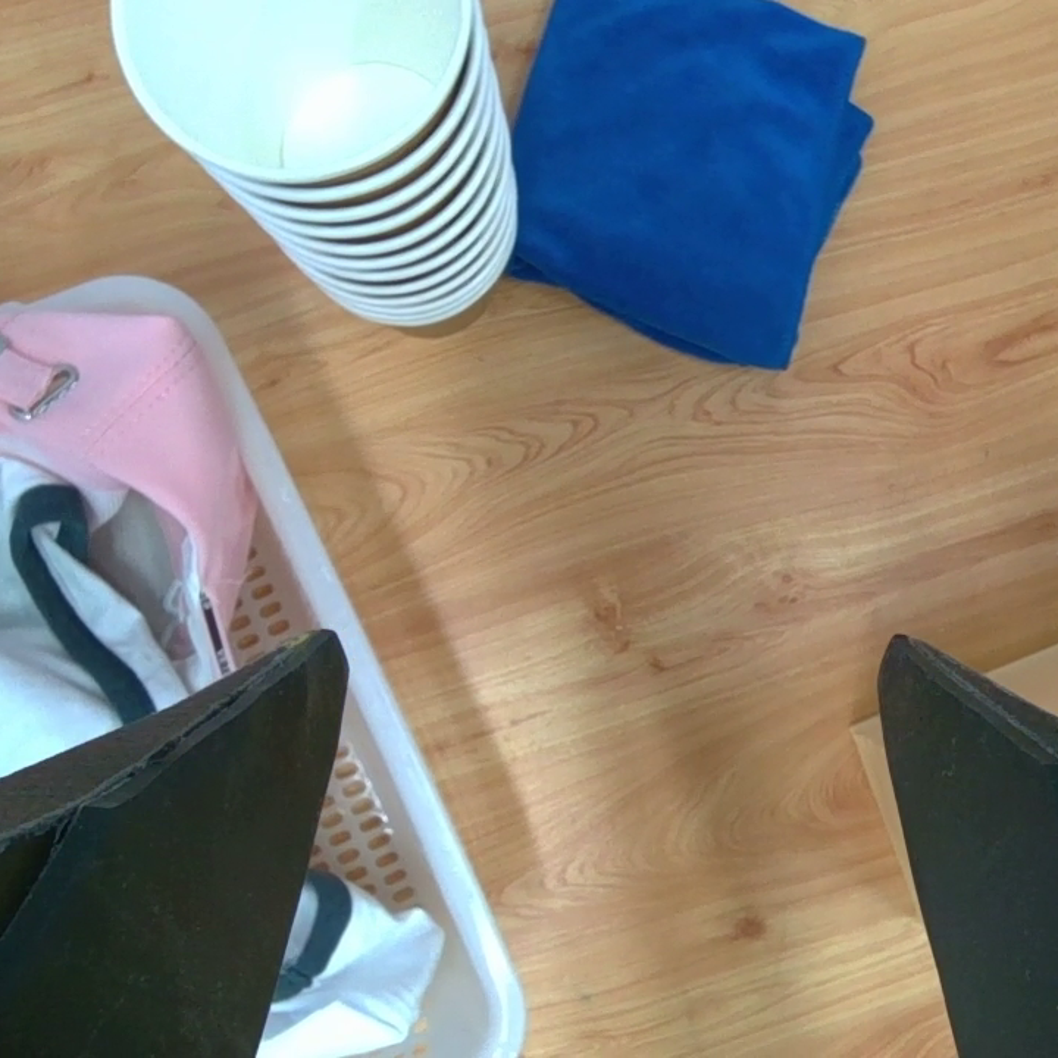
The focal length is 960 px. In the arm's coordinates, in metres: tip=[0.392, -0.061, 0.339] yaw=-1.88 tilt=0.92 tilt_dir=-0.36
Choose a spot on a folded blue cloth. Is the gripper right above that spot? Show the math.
Folded blue cloth: at (688, 166)
Going straight down, the gripper lands at: (570, 607)
Offset right in the image: about 0.053 m
Offset up in the image: about 0.208 m
Image right, in the arm's axes = (cos(yaw), sin(yaw)) = (cos(-1.88), sin(-1.88)) = (-0.304, -0.953)
Image up, in the arm's axes = (-sin(yaw), cos(yaw)) = (0.953, -0.304)
Move = offset right * image right + offset up * image up = 0.053 * (-0.304, -0.953) + 0.208 * (0.953, -0.304) = (0.182, -0.114) m
New position = tip + move = (0.392, -0.061) + (0.182, -0.114) = (0.574, -0.175) m
Length of the move = sqrt(0.182^2 + (-0.114)^2) = 0.215 m
Lined up (within 0.02 m)? 0.215 >= 0.02, so no
